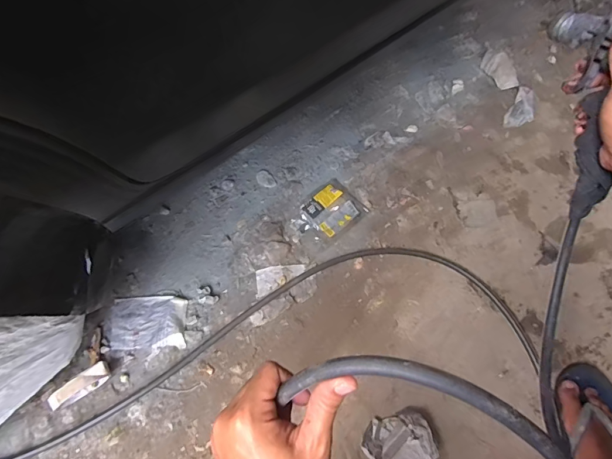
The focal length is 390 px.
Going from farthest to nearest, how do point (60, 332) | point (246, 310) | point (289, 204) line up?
point (289, 204) > point (246, 310) > point (60, 332)

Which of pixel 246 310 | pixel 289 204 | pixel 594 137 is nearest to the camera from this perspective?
pixel 594 137

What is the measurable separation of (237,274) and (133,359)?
261 millimetres

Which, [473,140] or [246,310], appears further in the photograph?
[473,140]

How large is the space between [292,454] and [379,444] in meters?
0.485

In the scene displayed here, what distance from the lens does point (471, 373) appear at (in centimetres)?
74.7

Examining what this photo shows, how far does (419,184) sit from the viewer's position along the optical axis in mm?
923

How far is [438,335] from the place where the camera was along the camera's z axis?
0.781 m

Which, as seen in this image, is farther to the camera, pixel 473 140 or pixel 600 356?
pixel 473 140

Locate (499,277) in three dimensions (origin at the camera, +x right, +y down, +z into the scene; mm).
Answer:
(416, 102, 827)

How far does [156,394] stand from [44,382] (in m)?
0.188

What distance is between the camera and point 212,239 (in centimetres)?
86.3

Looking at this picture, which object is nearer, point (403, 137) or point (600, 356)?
point (600, 356)

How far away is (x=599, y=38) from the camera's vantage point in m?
0.434

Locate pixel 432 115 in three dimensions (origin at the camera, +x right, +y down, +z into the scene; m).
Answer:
(0.334, -0.302, 1.018)

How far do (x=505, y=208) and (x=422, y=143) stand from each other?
0.251 metres

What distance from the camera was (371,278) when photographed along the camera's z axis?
0.833 m

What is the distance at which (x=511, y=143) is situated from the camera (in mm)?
984

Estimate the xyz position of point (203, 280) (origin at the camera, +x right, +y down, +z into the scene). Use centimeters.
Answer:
(-21.9, 11.0, 82.6)

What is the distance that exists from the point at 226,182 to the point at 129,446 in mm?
567

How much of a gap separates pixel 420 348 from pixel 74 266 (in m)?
0.630

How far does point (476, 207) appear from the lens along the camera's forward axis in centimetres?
90.1

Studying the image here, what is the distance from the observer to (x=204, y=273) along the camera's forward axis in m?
0.832
